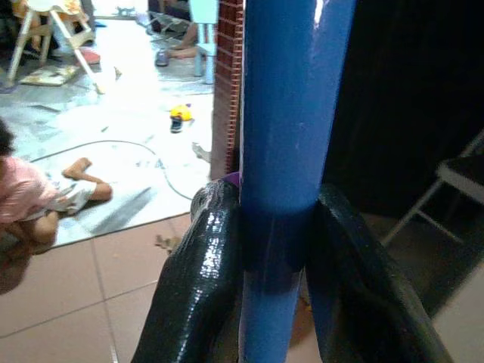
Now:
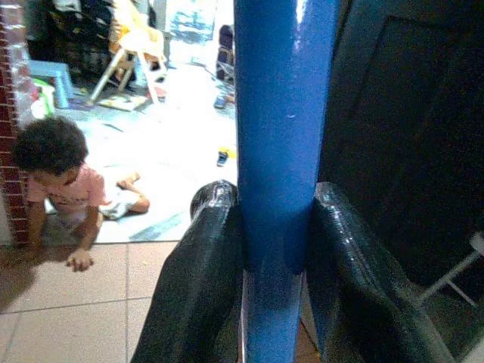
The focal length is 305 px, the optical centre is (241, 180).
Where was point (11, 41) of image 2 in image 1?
out of view
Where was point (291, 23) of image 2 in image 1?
moved
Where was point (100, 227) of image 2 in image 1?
[55, 227]
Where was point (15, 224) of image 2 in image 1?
out of view
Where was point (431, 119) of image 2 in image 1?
[390, 49]
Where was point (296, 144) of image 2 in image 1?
moved
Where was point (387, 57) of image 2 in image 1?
out of view
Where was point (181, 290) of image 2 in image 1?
on the gripper
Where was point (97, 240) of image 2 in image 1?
[56, 243]
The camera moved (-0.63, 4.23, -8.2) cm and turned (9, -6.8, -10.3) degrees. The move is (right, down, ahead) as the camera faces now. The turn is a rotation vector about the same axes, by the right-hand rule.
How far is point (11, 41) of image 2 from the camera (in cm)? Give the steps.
In image 1: out of view, so can't triangulate
Estimated depth ~ 79.1 cm
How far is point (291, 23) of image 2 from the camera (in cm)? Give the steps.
In image 1: it moved, so can't triangulate
Estimated depth ~ 6.1 cm
